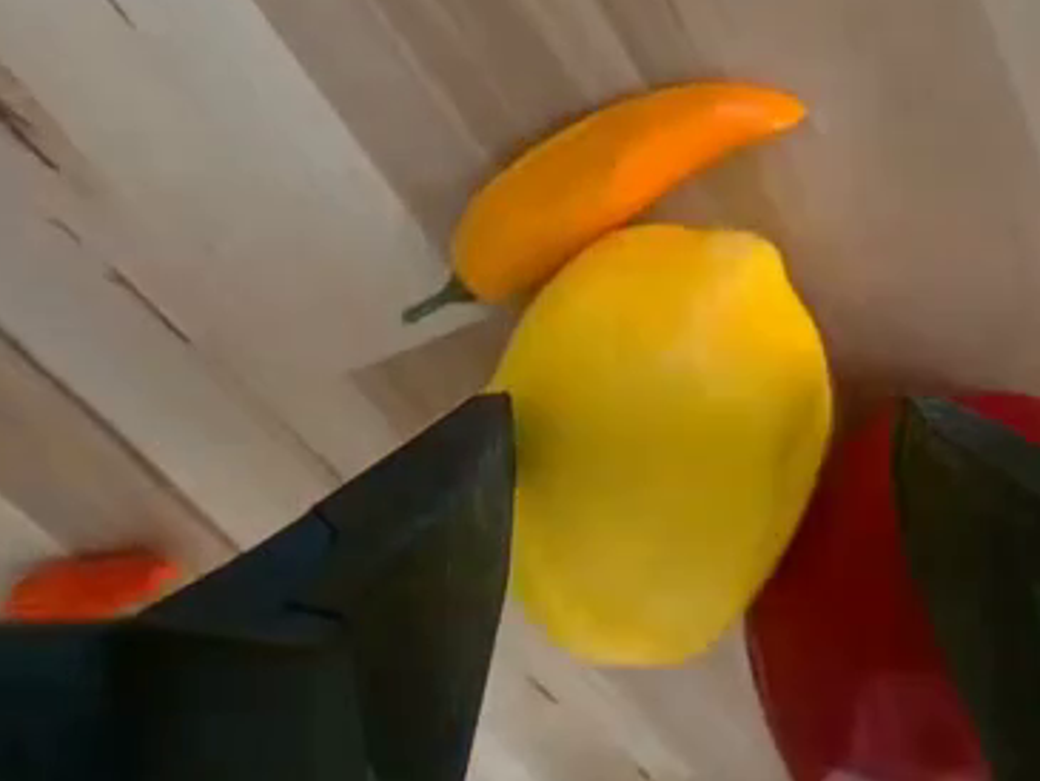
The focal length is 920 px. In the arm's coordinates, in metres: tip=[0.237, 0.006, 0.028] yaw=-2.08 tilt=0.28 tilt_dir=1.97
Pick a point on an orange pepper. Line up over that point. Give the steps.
Orange pepper: at (616, 172)
Where the gripper would land: (723, 427)
Offset right in the picture: about -0.018 m
Offset up in the picture: about 0.018 m
Picture right, in the arm's axes = (cos(yaw), sin(yaw)) = (cos(-2.08), sin(-2.08)) = (-0.487, -0.873)
Picture up, in the arm's axes = (-sin(yaw), cos(yaw)) = (0.873, -0.487)
Move = offset right * picture right + offset up * picture up = -0.018 * (-0.487, -0.873) + 0.018 * (0.873, -0.487) = (0.024, 0.007) m
Goal = tip + move = (0.237, 0.006) + (0.024, 0.007) = (0.261, 0.013) m
Length of the move = sqrt(0.024^2 + 0.007^2) = 0.025 m
Already lined up (within 0.02 m)? 0.025 >= 0.02, so no
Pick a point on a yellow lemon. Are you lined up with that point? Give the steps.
Yellow lemon: at (659, 446)
Where the gripper would land: (723, 427)
Offset right in the picture: about -0.007 m
Offset up in the picture: about -0.002 m
Picture right, in the arm's axes = (cos(yaw), sin(yaw)) = (cos(-2.08), sin(-2.08)) = (-0.487, -0.873)
Picture up, in the arm's axes = (-sin(yaw), cos(yaw)) = (0.873, -0.487)
Move = offset right * picture right + offset up * picture up = -0.007 * (-0.487, -0.873) + (-0.002) * (0.873, -0.487) = (0.002, 0.007) m
Goal = tip + move = (0.237, 0.006) + (0.002, 0.007) = (0.239, 0.013) m
Length of the move = sqrt(0.002^2 + 0.007^2) = 0.007 m
Lined up (within 0.02 m)? 0.007 < 0.02, so yes
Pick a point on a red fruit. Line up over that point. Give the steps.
Red fruit: at (841, 614)
Where the gripper would land: (723, 427)
Offset right in the picture: about 0.017 m
Offset up in the picture: about -0.024 m
Picture right, in the arm's axes = (cos(yaw), sin(yaw)) = (cos(-2.08), sin(-2.08)) = (-0.487, -0.873)
Picture up, in the arm's axes = (-sin(yaw), cos(yaw)) = (0.873, -0.487)
Move = offset right * picture right + offset up * picture up = 0.017 * (-0.487, -0.873) + (-0.024) * (0.873, -0.487) = (-0.029, -0.003) m
Goal = tip + move = (0.237, 0.006) + (-0.029, -0.003) = (0.208, 0.003) m
Length of the move = sqrt((-0.029)^2 + (-0.003)^2) = 0.029 m
Already lined up (within 0.02 m)? 0.029 >= 0.02, so no
